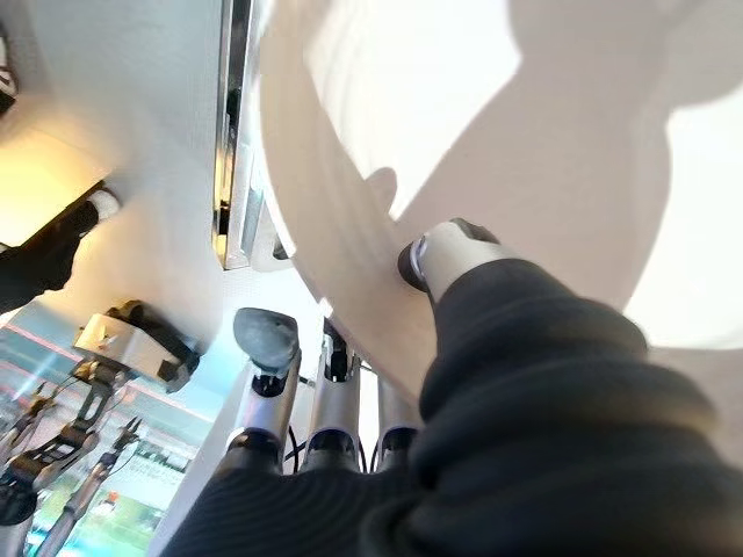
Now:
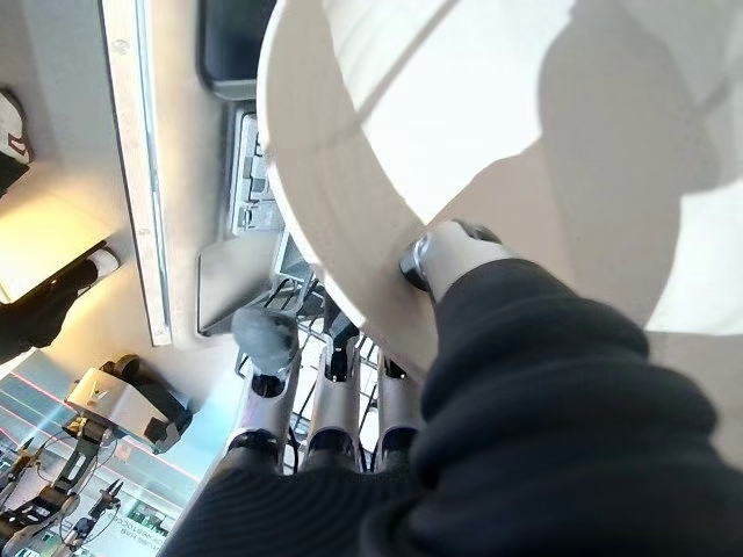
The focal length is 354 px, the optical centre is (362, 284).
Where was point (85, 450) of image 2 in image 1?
[100, 392]
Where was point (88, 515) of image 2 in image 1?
[111, 450]
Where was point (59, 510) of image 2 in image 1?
[81, 447]
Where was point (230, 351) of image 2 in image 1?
[238, 293]
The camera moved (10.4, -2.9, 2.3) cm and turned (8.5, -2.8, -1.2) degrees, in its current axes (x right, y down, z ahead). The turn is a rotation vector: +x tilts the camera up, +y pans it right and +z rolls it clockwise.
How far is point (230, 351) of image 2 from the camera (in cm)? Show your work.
Match in image 1: (238, 293)
Lens distortion: small
Without the rotation = (238, 293) rotated by (-8.5, 2.8, 1.2) degrees = (255, 343)
Parallax in x = 255 - 230 = 25 px
Pixels from centre = 255 - 362 = -107 px
Depth = (focal length · move right - pixels from centre · move ahead) / parallax = (354 · 10.4 - (-107) · 2.3) / 25 = (3681.6 - (-246.1)) / 25 = 3927.7 / 25 = 157.1 cm
